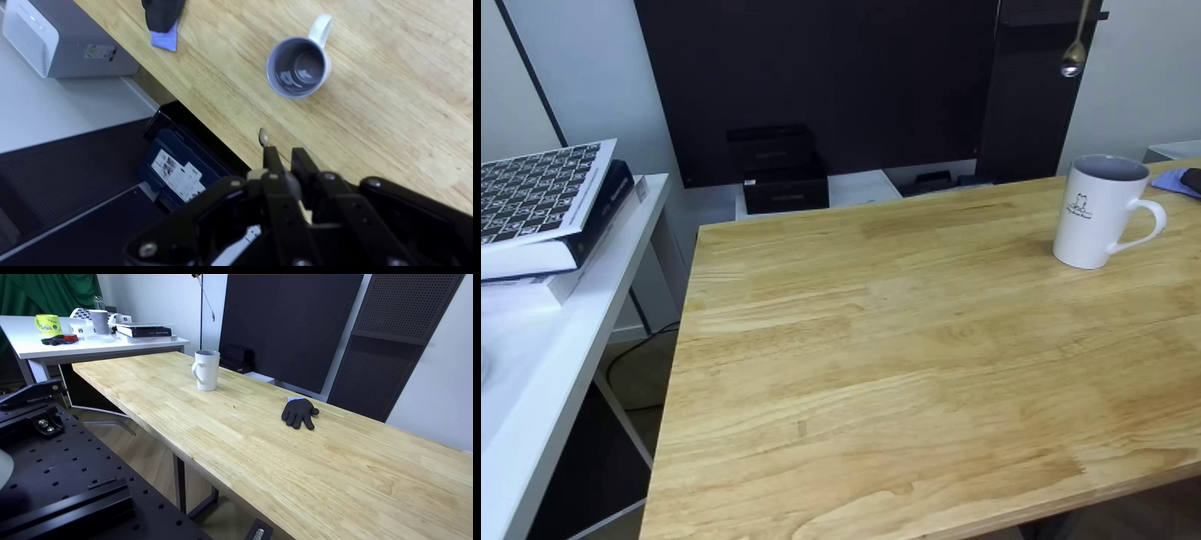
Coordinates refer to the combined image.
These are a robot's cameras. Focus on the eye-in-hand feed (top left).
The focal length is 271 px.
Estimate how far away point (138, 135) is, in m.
1.234
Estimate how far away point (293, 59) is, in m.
0.466
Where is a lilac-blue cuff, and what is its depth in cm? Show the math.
Position in the image: (164, 38)
Endpoints: (151, 35), (176, 36)
Span in the image = sqrt((176 - 151)^2 + (36 - 35)^2) = 25 px
Actual span ≈ 5.5 cm
Distance = focal length * actual span / span in the image = 271 * 5.5 / 25 = 59.6 cm
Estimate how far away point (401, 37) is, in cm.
41.8
